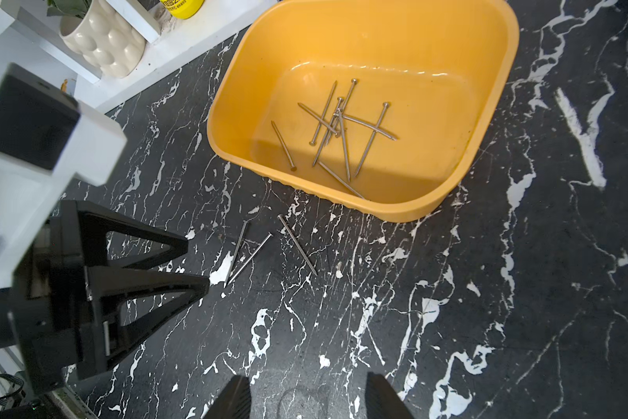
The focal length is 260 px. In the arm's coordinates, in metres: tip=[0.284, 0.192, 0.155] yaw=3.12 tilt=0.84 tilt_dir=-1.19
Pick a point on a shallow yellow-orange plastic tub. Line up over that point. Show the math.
Shallow yellow-orange plastic tub: pixel (427, 54)
Where the gripper would land: (377, 351)
Offset right in the image ≈ 0.066 m
Offset up in the image ≈ 0.237 m
Image right, in the arm's axes = (cos(yaw), sin(yaw)) = (cos(3.12), sin(3.12)) = (-1.000, 0.022)
Image up, in the arm's axes = (-sin(yaw), cos(yaw)) = (-0.022, -1.000)
Move = offset right × image right + offset up × image up = 0.066 × (-1.000, 0.022) + 0.237 × (-0.022, -1.000) = (-0.071, -0.236) m
New position = tip + move = (0.284, 0.192) + (-0.071, -0.236) = (0.213, -0.044) m
Distance to move = √((-0.071)² + (-0.236)²) = 0.246 m
Lined up to begin with (within 0.02 m)? 0.246 ≥ 0.02, so no
